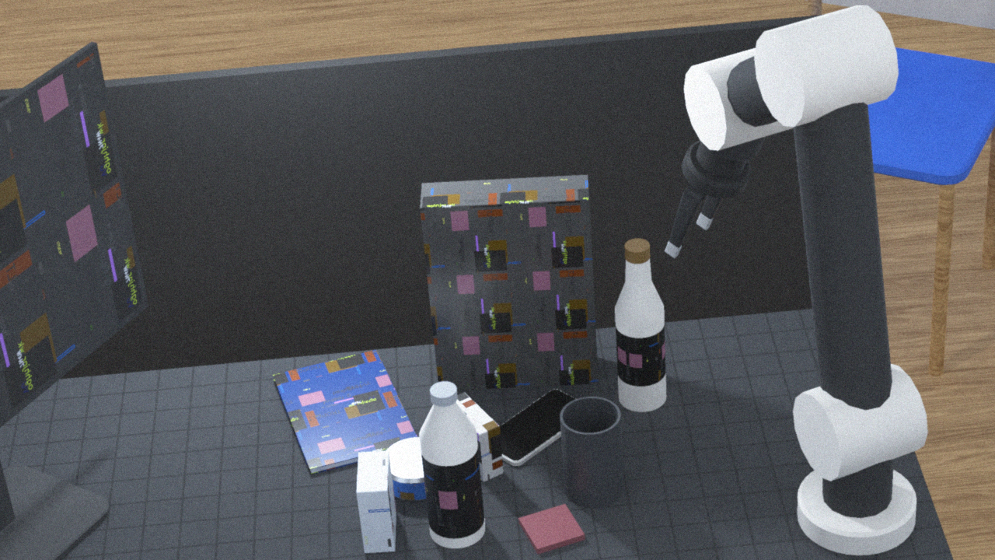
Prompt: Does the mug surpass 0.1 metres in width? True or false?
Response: false

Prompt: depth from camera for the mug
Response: about 2.49 metres

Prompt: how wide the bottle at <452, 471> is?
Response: about 0.06 metres

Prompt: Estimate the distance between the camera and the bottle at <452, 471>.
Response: about 2.44 metres

